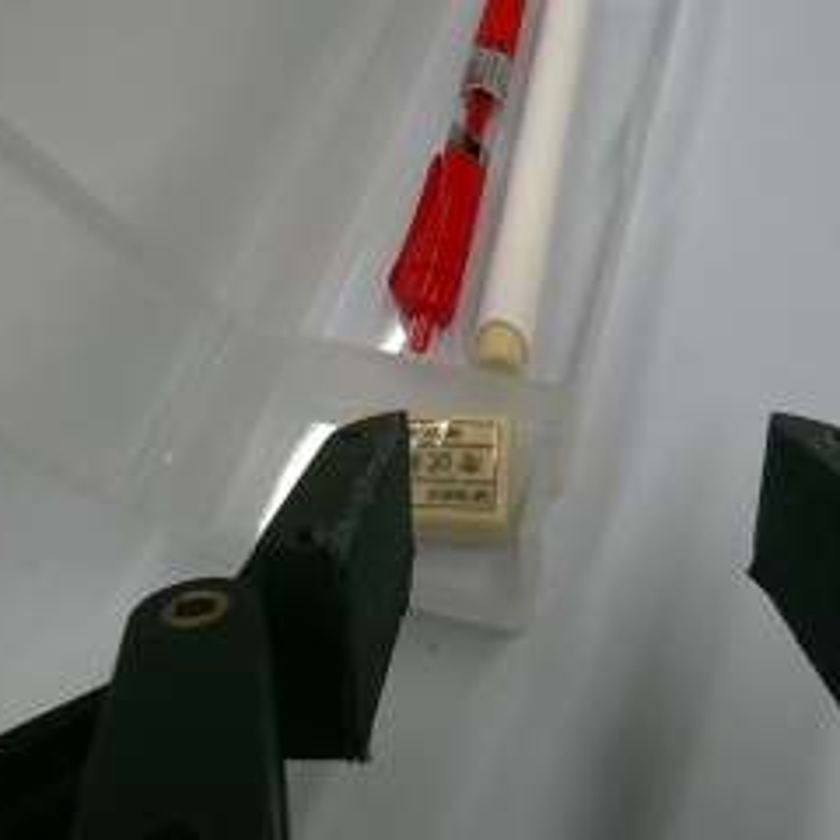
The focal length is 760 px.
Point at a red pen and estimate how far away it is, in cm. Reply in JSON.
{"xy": [425, 278], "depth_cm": 16.6}
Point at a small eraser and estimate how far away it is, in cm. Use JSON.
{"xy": [463, 446], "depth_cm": 14.2}
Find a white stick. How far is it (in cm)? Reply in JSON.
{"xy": [523, 232], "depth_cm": 16.9}
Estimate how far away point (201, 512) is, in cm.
15.5
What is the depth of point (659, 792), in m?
0.126
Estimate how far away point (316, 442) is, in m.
0.160
